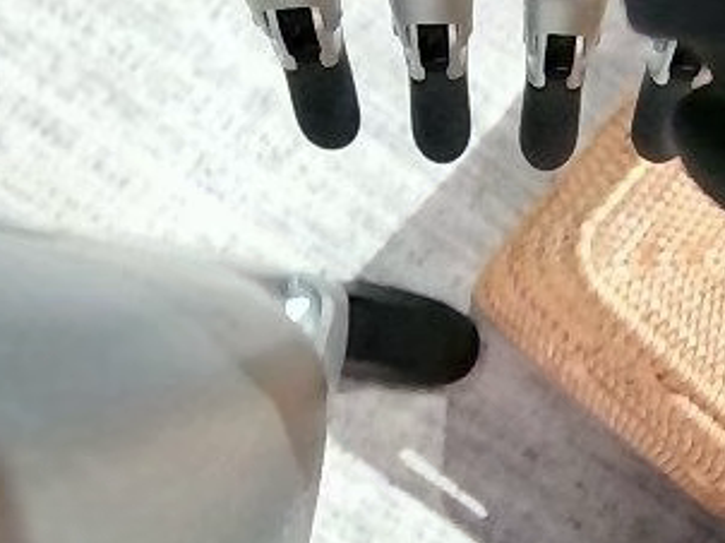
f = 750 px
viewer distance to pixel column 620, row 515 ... 54.7 cm
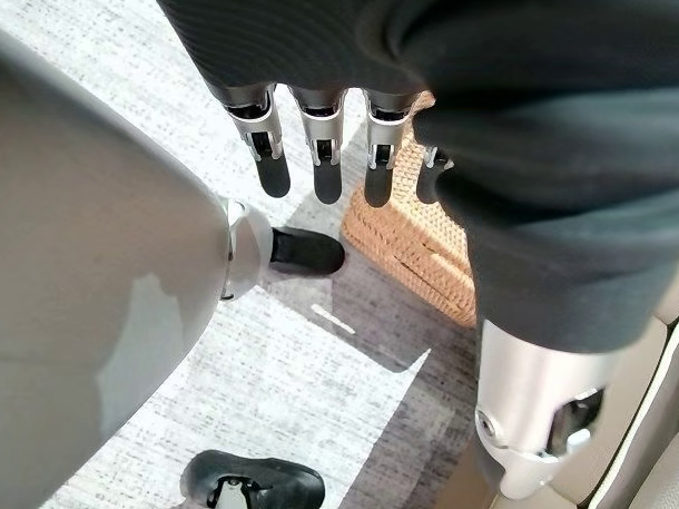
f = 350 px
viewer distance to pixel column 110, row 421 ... 14.0 cm
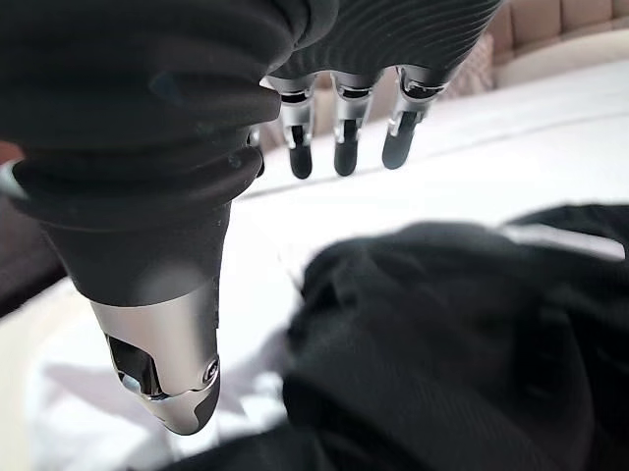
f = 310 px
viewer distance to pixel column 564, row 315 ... 12.4 cm
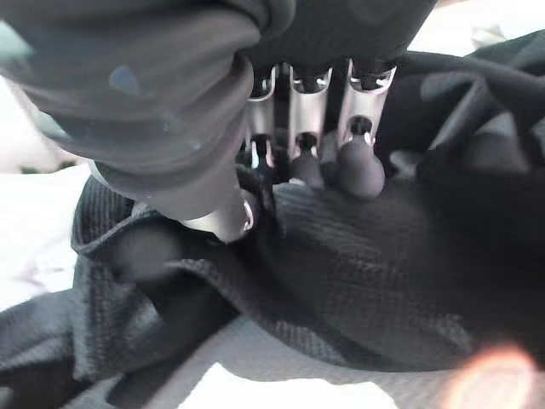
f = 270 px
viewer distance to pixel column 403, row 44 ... 6.0 cm
